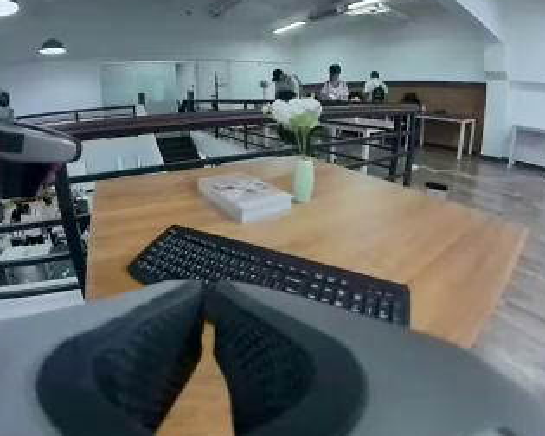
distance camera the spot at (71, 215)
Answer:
91 cm
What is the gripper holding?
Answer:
Nothing, it looks empty.
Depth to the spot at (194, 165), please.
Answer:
120 cm
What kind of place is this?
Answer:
It looks like an indoor workspace on an upper level with railings, with a wooden table in front.
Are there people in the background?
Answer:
Yes, a few people.
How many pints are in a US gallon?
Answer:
8 pints
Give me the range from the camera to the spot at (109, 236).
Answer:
53 cm
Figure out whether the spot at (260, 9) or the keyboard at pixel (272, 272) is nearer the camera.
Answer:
the keyboard at pixel (272, 272)
